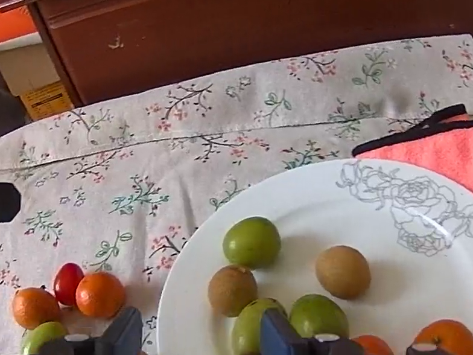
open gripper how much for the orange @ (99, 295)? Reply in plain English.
That'd be about 0.030 meters.
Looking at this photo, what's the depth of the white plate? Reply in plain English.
Looks like 0.222 meters.
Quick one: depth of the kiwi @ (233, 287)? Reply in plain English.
Roughly 0.229 meters from the viewpoint.
